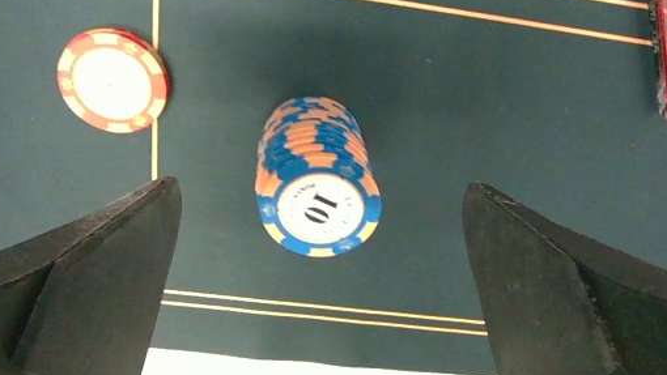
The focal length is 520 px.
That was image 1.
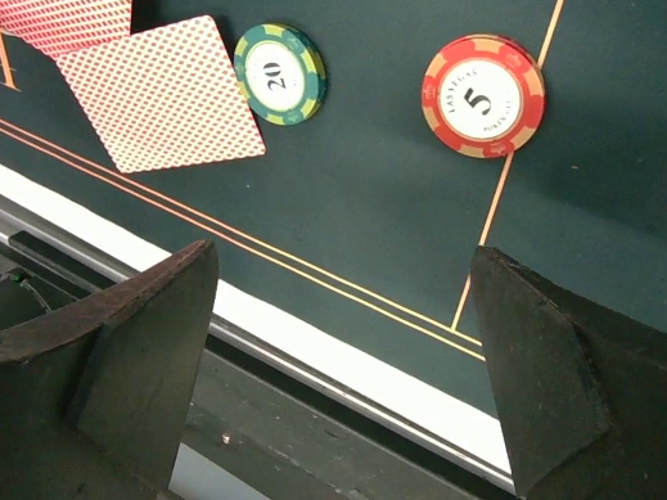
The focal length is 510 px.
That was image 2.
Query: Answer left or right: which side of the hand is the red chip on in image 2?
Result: right
